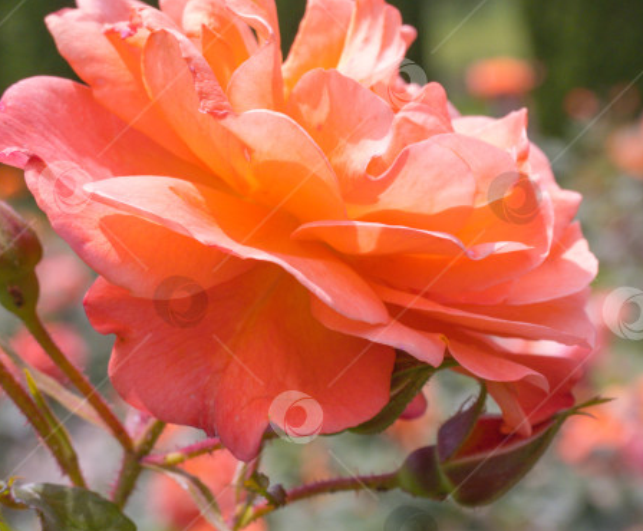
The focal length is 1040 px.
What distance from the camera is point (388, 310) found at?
1.27 ft

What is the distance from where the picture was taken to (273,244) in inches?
15.1

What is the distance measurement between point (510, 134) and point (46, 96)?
0.19 metres

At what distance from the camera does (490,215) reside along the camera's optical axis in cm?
41

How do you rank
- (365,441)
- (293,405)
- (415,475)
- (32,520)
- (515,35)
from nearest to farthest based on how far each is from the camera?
(293,405) → (415,475) → (32,520) → (365,441) → (515,35)

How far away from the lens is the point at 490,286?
39 centimetres

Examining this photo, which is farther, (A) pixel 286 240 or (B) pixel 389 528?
(B) pixel 389 528

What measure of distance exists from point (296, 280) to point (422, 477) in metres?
0.13

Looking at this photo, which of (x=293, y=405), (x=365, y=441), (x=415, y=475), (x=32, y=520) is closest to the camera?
(x=293, y=405)

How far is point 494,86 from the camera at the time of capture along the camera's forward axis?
11.3 feet

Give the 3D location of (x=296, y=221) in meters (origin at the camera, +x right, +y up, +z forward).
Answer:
(-0.01, 0.02, 0.40)

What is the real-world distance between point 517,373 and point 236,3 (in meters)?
0.19

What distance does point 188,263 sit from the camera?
366mm

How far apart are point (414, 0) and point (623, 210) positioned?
3.10m

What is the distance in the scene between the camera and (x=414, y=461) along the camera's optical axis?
0.47 meters

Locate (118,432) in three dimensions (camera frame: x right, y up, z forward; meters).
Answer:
(-0.08, -0.07, 0.43)

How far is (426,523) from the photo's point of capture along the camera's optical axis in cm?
160

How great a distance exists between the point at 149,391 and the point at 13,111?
113 millimetres

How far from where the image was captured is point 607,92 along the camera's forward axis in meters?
5.55

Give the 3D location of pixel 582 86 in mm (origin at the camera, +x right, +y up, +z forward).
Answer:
(1392, 953, 5549)

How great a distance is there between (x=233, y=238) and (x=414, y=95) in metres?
0.12

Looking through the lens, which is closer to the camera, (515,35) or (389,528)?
(389,528)

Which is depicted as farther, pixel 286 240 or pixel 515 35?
pixel 515 35
